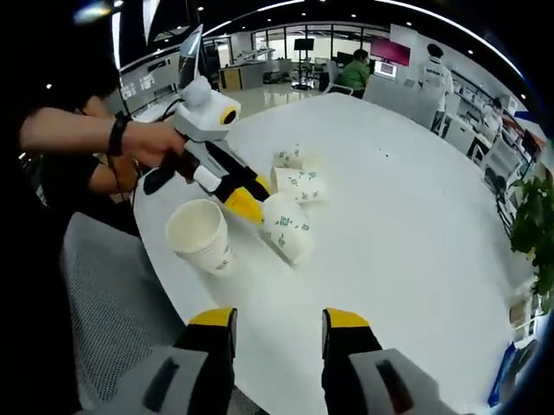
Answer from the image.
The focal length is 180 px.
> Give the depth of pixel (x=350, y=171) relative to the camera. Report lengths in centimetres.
Close to 38.7 cm.
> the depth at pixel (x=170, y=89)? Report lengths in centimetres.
Looks like 369.6 cm.
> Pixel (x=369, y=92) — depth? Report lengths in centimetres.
The camera is 76.5 cm from pixel (x=369, y=92).
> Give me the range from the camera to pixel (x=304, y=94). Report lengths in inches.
It's roughly 125.5 in from the lens.
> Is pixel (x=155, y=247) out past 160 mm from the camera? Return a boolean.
true
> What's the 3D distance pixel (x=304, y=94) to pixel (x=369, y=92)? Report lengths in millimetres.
Somewhere around 3133 mm.
